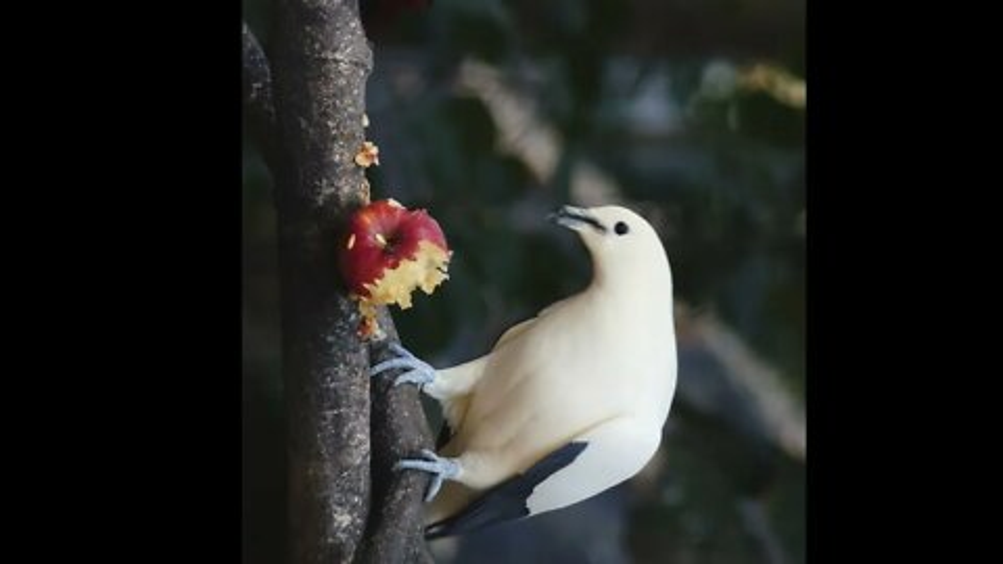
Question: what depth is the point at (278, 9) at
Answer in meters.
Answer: 1.387 m.

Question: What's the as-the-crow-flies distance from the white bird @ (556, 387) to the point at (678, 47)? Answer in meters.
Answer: 0.260 m.

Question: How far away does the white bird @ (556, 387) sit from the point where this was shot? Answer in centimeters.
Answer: 143.2 cm.

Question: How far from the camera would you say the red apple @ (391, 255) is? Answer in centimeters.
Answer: 136.5 cm.

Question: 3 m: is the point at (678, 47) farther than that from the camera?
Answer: No.

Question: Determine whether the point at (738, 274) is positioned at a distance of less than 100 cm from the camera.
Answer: No.

